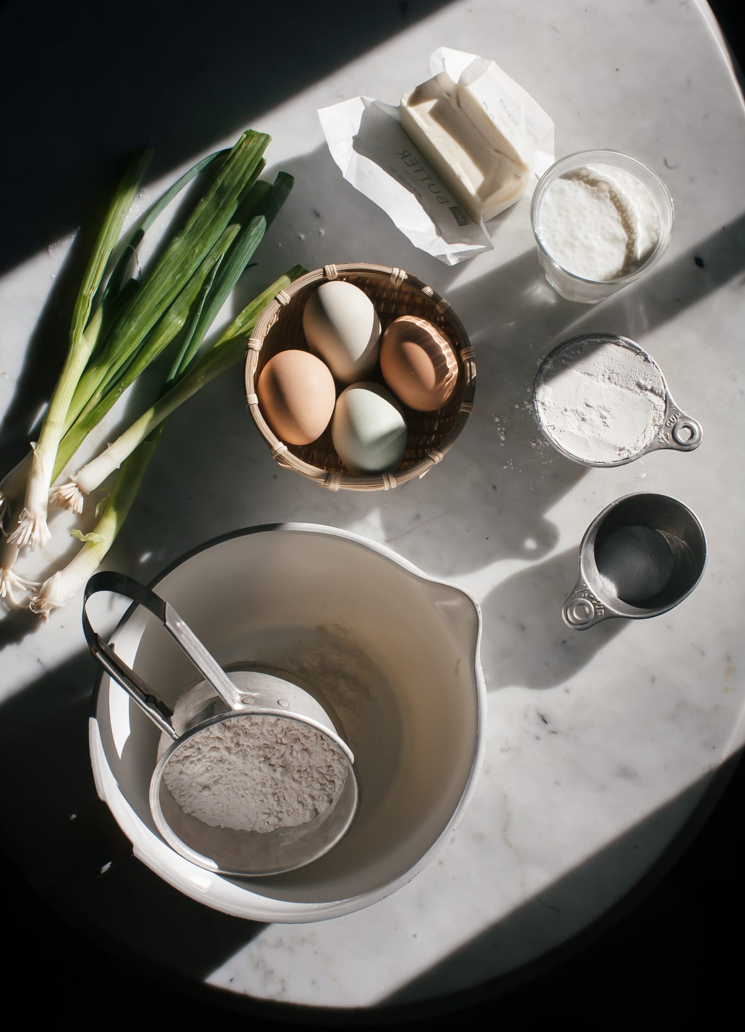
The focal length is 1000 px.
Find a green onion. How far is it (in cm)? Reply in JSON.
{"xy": [72, 365], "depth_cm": 55.0}
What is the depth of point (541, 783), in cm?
57.4
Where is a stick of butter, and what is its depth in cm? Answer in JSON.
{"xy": [477, 130], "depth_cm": 56.0}
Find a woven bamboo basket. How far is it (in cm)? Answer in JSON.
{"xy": [388, 309], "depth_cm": 57.8}
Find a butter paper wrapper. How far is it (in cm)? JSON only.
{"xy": [411, 173], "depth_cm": 57.5}
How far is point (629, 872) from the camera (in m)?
0.56
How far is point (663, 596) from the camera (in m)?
0.57
